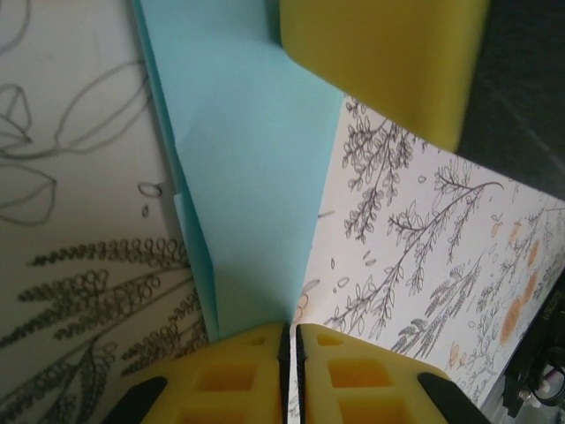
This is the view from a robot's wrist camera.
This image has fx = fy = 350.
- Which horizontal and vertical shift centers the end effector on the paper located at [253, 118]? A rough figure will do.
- 1cm left, 6cm up.
